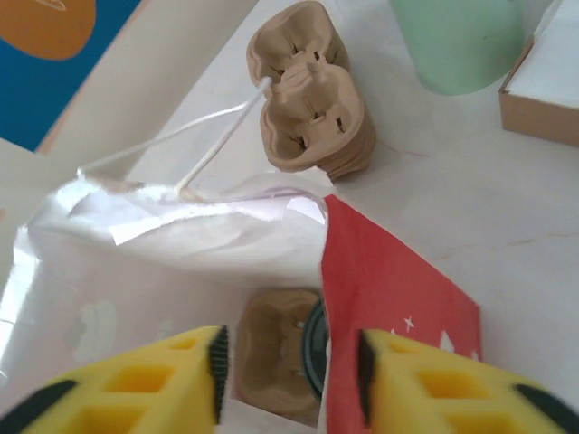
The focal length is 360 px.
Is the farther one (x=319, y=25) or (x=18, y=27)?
(x=18, y=27)

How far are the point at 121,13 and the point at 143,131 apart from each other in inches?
8.62

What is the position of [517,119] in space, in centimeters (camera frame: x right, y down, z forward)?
(20.1, -8.5, 30.7)

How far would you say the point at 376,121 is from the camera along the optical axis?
0.41 m

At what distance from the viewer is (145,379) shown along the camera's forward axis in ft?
0.24

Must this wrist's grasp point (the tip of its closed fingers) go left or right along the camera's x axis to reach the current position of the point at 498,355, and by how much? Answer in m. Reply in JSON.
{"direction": "right", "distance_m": 0.163}

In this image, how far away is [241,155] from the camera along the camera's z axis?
20.62 inches

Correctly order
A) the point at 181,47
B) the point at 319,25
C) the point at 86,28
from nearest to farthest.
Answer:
the point at 319,25, the point at 86,28, the point at 181,47

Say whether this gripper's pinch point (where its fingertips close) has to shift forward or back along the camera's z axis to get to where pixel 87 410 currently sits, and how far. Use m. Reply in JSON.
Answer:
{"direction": "back", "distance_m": 0.036}

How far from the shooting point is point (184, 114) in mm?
653

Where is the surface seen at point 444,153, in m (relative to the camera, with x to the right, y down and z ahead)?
(0.158, -0.064, 0.356)

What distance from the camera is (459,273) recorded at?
309 mm

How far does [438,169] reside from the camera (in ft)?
1.16

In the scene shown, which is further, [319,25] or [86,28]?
[86,28]

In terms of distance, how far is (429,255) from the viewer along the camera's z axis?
1.080 feet

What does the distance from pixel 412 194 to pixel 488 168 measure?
0.235ft

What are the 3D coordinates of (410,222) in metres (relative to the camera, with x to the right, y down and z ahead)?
(0.121, 0.006, 0.351)

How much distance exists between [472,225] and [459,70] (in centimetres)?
15.1

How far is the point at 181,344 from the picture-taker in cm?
8.0

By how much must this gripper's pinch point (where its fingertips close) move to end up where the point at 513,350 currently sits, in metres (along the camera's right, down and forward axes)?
(0.172, 0.069, 0.176)

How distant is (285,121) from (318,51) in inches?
3.98

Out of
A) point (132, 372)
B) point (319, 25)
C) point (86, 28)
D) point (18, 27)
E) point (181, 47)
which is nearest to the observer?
point (132, 372)

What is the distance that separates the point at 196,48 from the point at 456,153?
0.58 m

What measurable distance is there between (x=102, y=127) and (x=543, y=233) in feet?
2.37

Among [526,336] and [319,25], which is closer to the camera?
[526,336]

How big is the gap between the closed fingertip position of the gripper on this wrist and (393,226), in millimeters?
286

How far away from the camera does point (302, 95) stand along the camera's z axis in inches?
14.71
